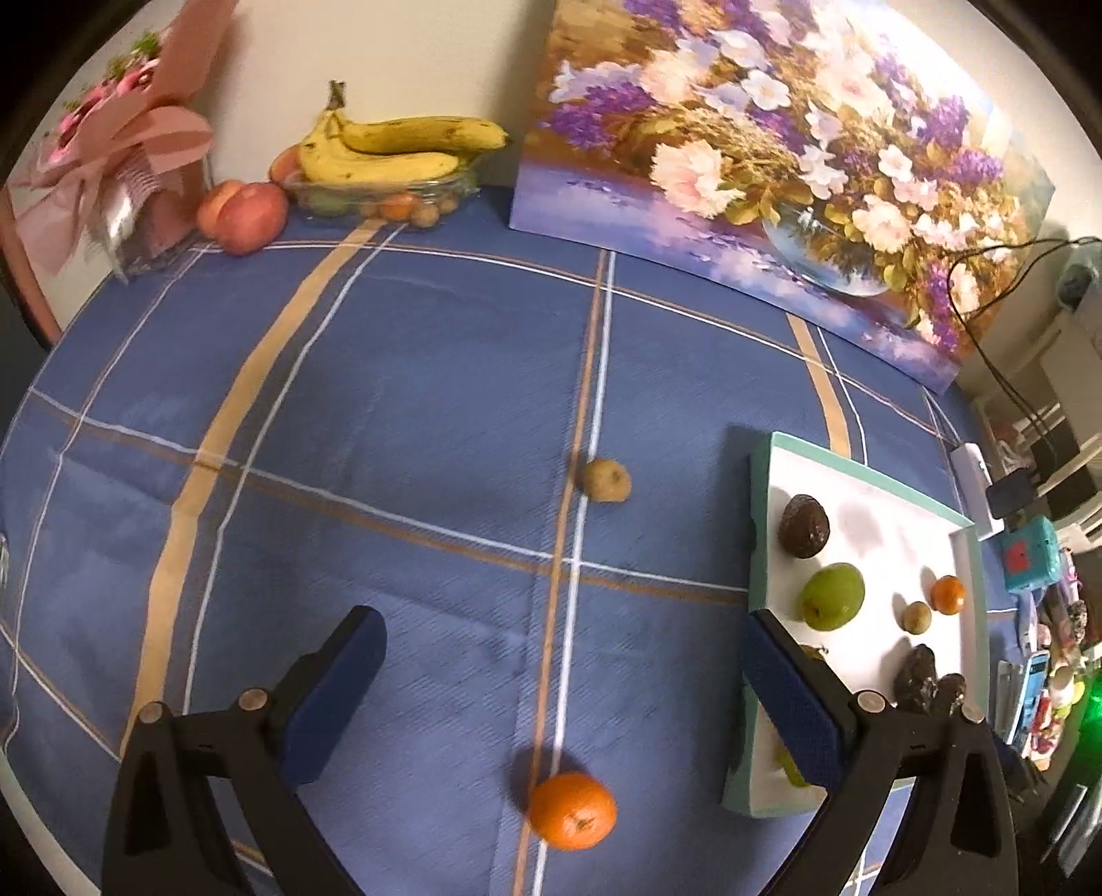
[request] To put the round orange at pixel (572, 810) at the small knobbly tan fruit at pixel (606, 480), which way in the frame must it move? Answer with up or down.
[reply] up
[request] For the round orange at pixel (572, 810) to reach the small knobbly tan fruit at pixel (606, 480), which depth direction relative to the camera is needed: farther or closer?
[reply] farther
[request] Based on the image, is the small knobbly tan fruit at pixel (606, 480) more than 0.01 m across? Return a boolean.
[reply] true
